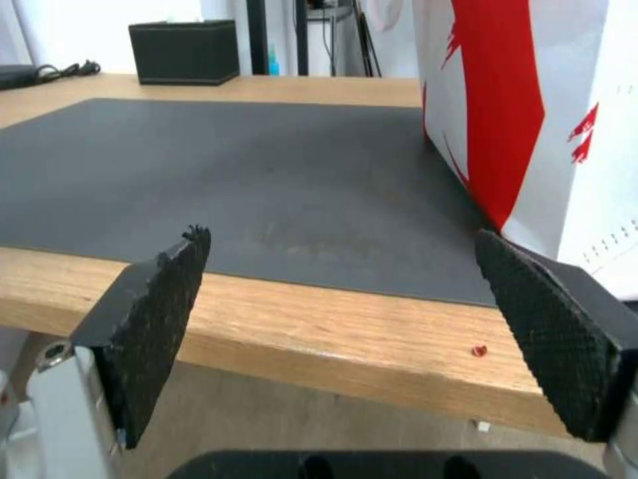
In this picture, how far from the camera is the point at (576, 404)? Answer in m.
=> Around 0.080 meters.
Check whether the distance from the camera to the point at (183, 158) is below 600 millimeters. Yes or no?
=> yes
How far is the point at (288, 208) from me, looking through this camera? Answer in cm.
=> I'd estimate 33.2 centimeters.
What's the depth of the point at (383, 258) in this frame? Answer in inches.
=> 10.7 inches, roughly.
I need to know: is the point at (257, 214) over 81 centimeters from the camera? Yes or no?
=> no
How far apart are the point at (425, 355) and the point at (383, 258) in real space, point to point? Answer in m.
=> Close to 0.081 meters.
